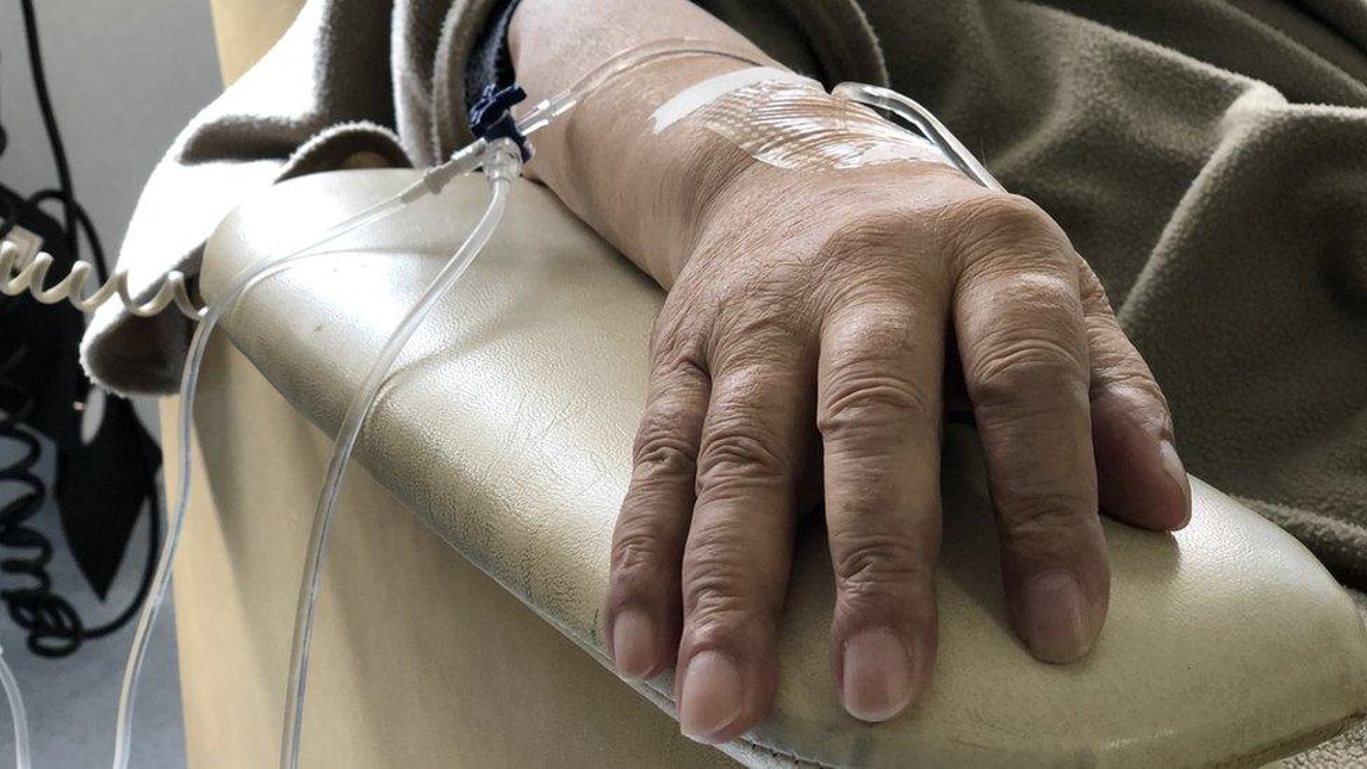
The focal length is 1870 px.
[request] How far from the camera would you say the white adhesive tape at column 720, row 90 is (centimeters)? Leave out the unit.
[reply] 46.2
